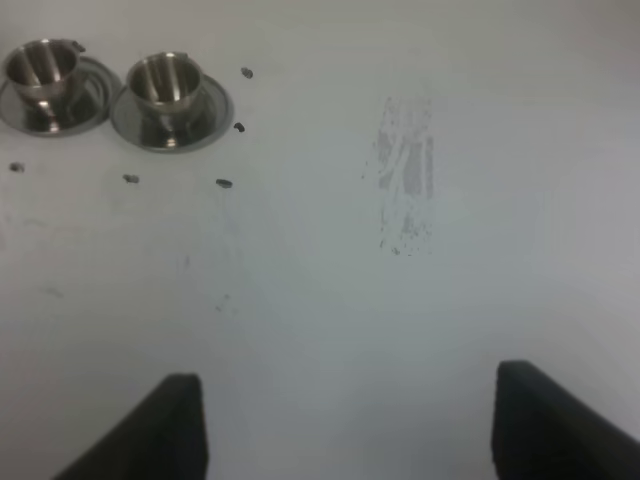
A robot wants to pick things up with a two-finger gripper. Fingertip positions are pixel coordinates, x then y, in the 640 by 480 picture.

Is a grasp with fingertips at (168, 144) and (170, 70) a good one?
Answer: Yes

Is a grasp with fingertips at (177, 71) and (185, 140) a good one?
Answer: Yes

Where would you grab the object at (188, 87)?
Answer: [[119, 114], [223, 97]]

